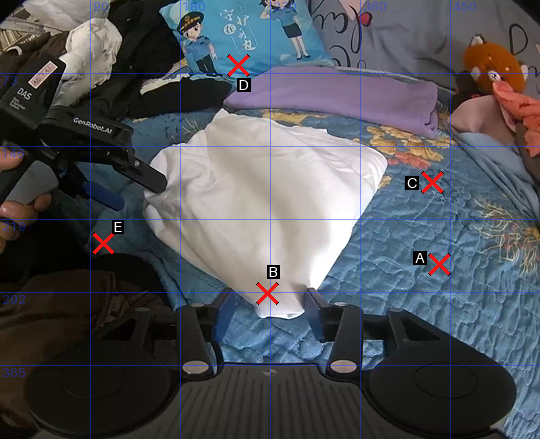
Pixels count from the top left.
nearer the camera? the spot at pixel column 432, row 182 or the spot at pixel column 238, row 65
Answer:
The spot at pixel column 432, row 182
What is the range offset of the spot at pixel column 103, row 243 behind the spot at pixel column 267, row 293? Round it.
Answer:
0.11 m
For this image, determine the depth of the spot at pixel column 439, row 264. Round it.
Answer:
0.19 m
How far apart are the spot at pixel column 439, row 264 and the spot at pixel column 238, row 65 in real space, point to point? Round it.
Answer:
0.64 m
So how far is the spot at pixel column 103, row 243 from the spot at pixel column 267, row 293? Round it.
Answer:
0.24 m
